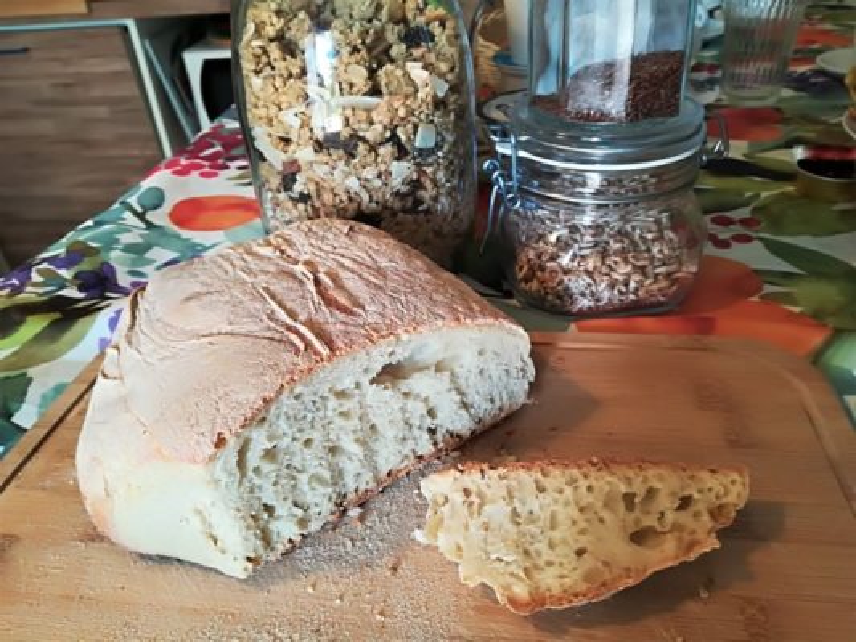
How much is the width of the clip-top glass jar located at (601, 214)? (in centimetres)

10.2

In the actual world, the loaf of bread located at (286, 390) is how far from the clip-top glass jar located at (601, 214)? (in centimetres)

19.2

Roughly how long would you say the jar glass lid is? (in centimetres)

10.2

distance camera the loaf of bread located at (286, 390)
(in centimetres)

52.7

